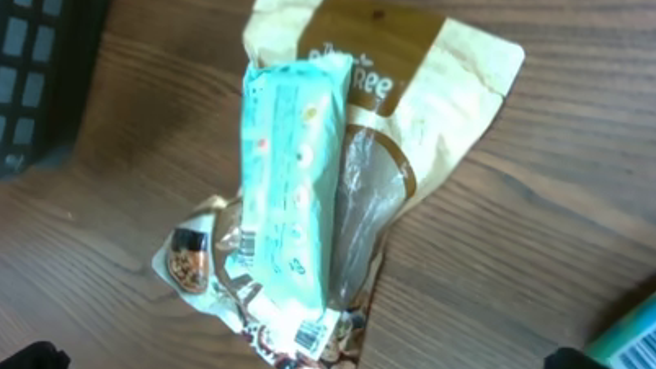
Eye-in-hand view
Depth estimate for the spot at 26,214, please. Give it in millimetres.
~498 millimetres
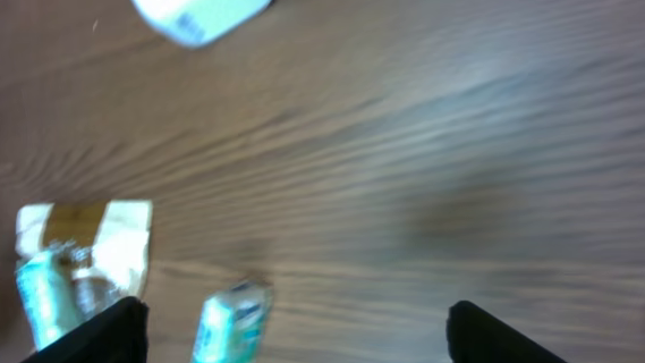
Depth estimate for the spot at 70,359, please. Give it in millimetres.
~64 millimetres
